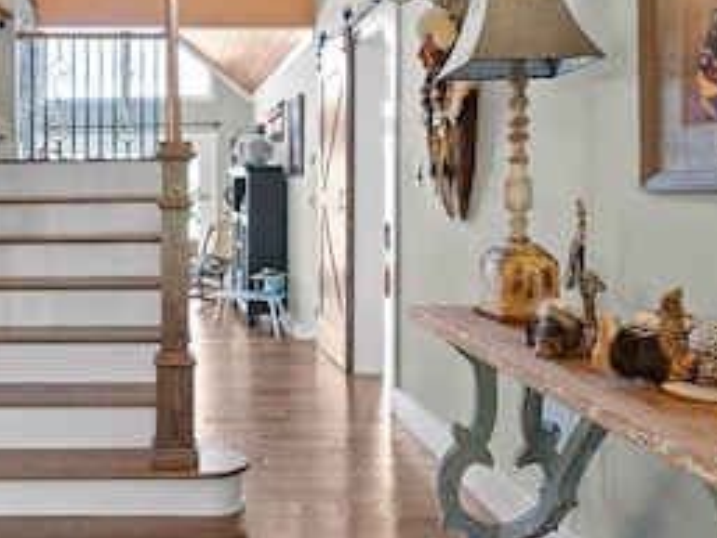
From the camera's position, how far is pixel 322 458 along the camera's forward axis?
3.84 m

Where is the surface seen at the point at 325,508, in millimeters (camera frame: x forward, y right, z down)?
(3253, -133, 820)

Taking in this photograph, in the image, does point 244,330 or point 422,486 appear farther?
point 244,330

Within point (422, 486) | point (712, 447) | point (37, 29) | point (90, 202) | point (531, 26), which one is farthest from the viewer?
point (37, 29)

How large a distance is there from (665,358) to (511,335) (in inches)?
22.8

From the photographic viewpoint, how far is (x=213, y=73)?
1083 cm

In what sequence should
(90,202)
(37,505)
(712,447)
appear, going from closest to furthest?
(712,447) → (37,505) → (90,202)

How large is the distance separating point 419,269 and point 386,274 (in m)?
0.69

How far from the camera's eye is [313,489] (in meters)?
3.45

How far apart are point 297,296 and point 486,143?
4.23 meters

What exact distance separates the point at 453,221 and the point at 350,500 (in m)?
1.12

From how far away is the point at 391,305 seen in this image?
184 inches

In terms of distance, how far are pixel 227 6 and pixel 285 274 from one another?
2.30 meters

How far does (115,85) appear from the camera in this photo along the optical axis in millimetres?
6454

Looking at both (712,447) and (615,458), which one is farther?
(615,458)

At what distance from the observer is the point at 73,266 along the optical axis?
4218 millimetres

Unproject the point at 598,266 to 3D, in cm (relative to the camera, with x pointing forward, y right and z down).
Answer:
(262, 62, -2)

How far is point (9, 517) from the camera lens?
2.99 metres

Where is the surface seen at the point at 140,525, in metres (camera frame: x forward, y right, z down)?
(2.98, -0.72, 0.84)

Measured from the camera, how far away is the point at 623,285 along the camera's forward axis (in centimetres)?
249

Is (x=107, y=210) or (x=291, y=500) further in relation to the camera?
(x=107, y=210)

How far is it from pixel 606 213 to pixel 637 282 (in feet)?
0.77

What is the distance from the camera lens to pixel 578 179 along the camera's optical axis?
272 centimetres
